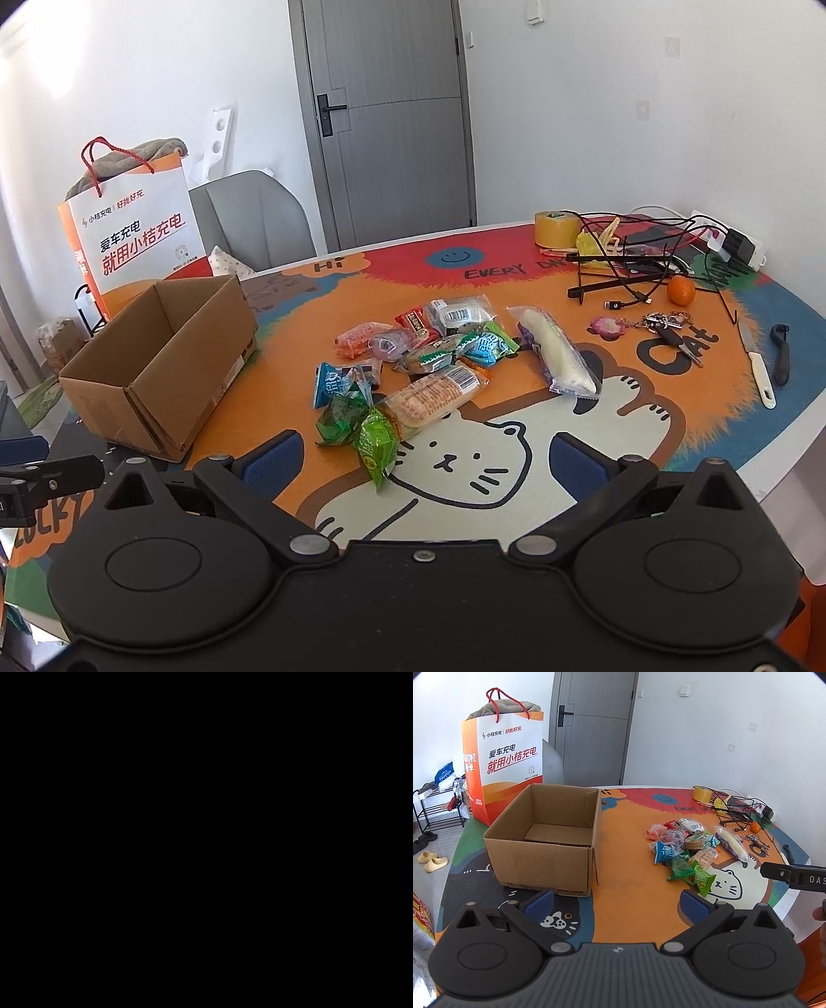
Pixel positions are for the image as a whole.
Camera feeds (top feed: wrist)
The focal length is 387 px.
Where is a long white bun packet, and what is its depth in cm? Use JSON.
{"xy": [557, 356], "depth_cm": 33.2}
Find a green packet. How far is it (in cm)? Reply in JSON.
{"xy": [376, 444], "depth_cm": 27.3}
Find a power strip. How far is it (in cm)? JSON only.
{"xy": [732, 247], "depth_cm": 48.6}
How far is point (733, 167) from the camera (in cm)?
52.1
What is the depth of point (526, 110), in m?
1.27
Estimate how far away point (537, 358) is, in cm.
38.5
